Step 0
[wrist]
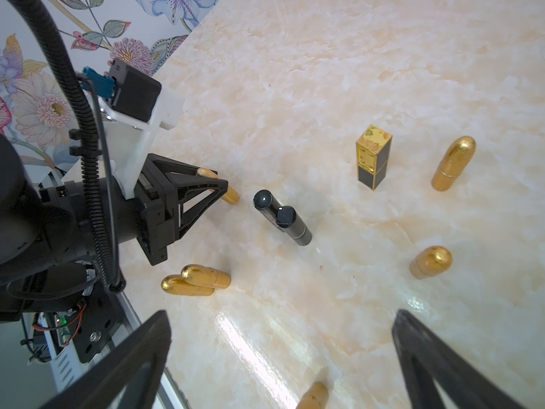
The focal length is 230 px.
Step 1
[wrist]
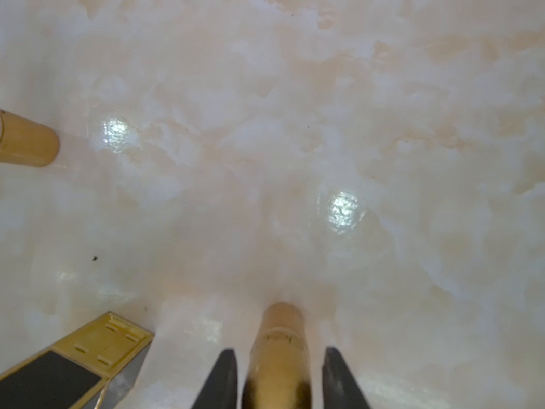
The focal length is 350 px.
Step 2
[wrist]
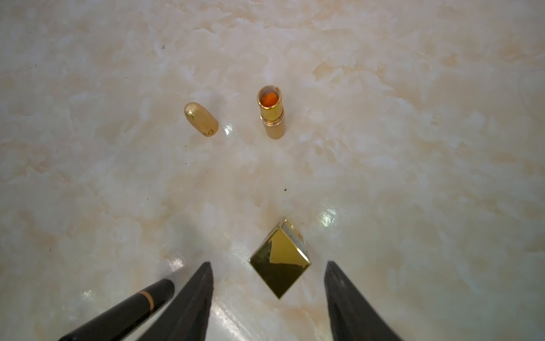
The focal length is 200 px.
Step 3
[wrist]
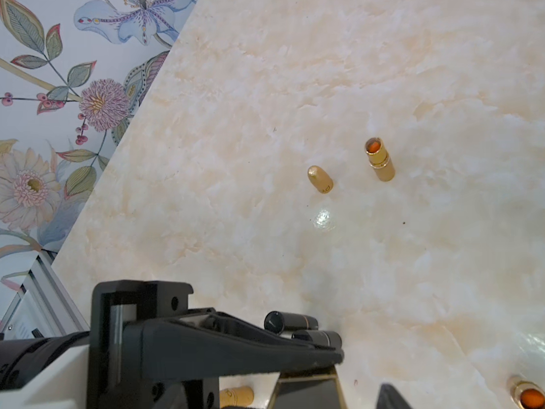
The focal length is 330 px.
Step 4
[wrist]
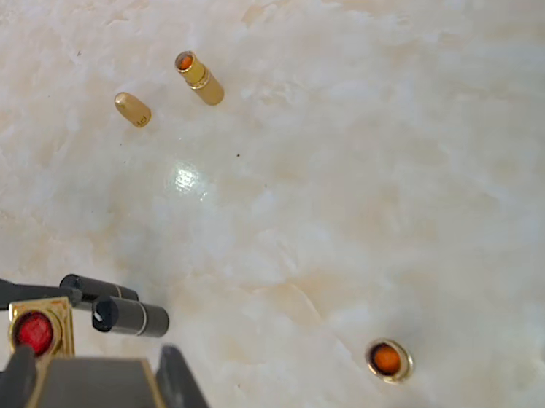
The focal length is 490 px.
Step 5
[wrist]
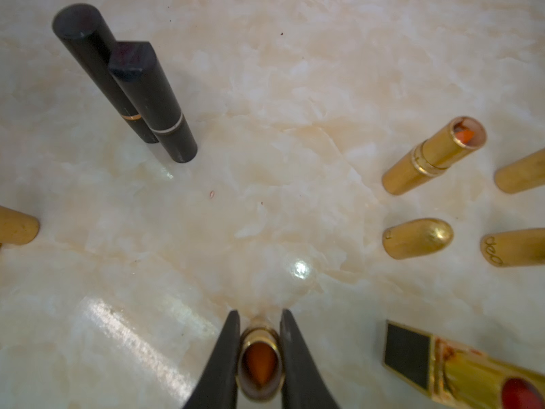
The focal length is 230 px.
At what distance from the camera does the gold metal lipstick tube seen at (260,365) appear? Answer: approximately 3.0 inches
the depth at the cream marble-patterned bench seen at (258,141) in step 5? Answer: approximately 6.5 inches
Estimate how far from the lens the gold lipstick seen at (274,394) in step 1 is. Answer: approximately 3.2 inches
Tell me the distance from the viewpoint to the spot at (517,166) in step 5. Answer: approximately 6.1 inches
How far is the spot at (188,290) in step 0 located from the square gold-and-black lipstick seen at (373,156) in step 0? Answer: approximately 8.8 inches
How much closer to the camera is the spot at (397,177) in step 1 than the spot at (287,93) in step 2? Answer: 1.6 inches
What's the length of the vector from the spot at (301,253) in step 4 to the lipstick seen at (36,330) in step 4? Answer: approximately 8.4 inches
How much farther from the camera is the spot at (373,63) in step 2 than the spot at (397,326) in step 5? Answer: 2.2 inches
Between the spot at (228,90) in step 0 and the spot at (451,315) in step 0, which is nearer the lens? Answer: the spot at (451,315) in step 0
